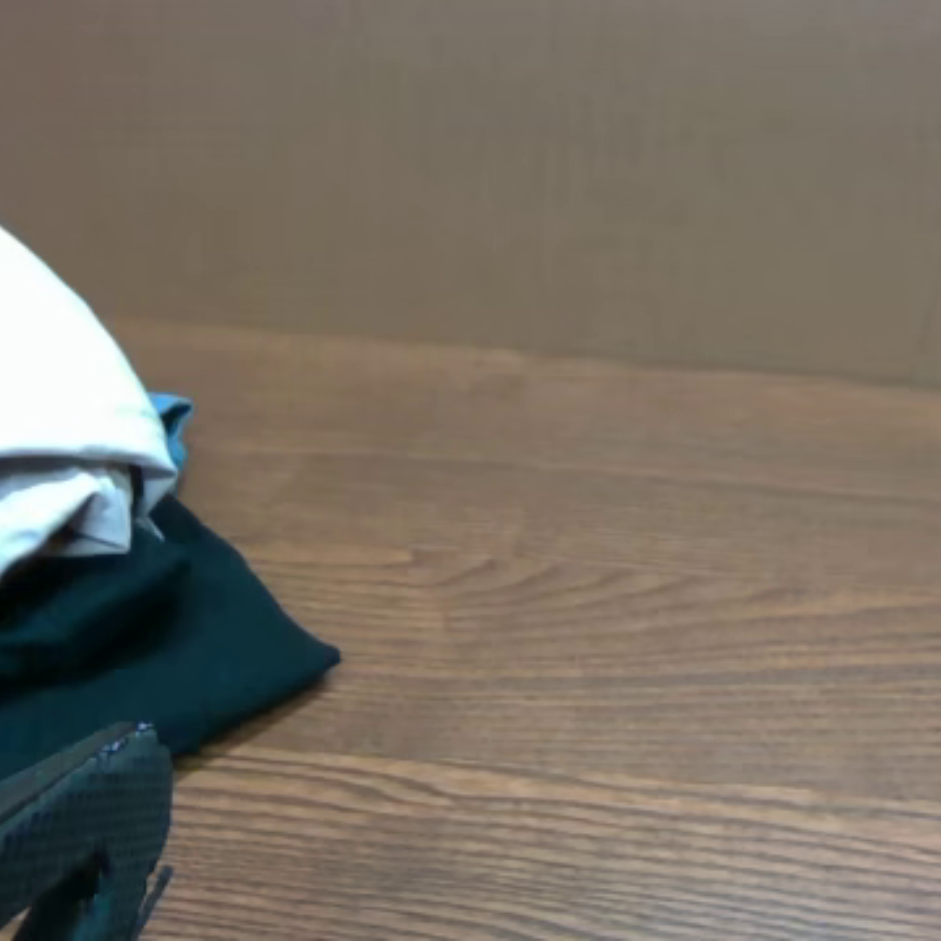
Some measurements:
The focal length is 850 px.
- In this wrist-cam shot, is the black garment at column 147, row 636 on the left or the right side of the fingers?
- left
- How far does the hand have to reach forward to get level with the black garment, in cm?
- 17 cm
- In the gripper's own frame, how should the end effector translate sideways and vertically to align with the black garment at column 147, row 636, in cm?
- left: 15 cm, down: 11 cm
